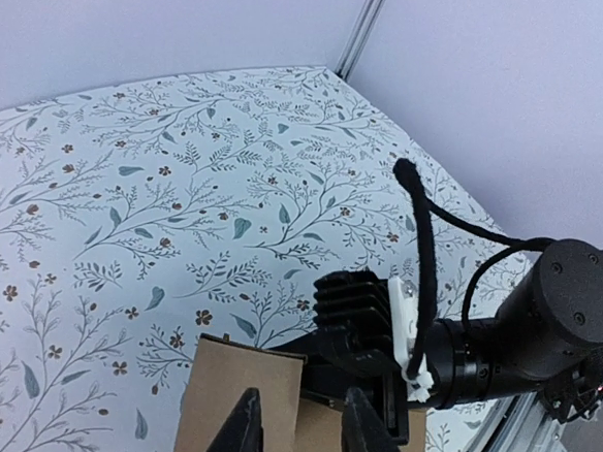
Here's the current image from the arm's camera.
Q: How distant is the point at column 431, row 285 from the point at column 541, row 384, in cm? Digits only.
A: 14.9
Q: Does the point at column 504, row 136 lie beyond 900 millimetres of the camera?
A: no
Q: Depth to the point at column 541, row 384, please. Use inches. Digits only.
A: 7.0
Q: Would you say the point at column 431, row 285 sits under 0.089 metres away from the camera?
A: no
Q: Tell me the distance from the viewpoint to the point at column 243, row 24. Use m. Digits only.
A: 0.574
